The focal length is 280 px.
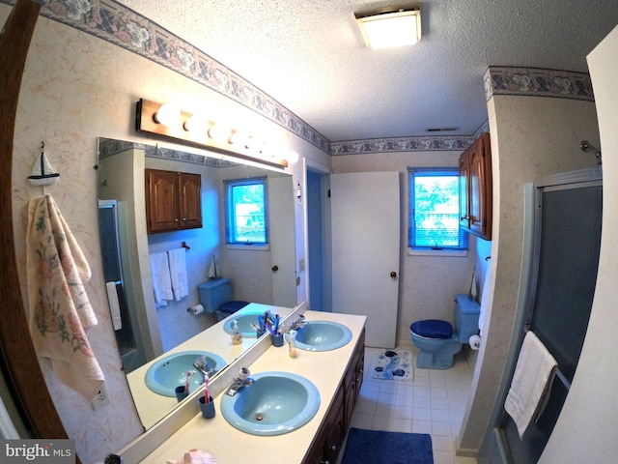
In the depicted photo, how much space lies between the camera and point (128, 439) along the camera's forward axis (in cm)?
94

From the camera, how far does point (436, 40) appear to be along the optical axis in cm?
123

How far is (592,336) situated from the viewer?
2.66ft

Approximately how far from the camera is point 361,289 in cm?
316

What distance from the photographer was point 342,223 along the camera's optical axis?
3.18 m

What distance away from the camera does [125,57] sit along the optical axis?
95 centimetres

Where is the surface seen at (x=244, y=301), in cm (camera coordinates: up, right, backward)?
(-41, -38, -165)

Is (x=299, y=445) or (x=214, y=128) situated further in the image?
(x=214, y=128)

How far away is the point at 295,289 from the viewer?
7.29ft

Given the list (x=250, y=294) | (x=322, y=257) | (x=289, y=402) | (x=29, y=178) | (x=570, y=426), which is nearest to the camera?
(x=29, y=178)

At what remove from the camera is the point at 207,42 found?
1.22 m

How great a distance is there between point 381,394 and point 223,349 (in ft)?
5.58

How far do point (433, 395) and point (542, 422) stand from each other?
1325 millimetres

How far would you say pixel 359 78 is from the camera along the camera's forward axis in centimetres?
159

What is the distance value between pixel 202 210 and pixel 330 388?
107cm

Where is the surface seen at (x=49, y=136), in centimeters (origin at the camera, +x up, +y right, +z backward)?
(25, -69, -74)

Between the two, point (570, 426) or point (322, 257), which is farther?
point (322, 257)

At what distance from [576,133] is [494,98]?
0.48 m

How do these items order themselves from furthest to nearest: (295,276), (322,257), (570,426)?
(322,257), (295,276), (570,426)

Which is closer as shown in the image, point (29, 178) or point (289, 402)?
point (29, 178)

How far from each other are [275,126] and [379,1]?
41.1 inches

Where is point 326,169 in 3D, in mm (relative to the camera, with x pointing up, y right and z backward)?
(684, 196, -3053)

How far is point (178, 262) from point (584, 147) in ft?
6.27
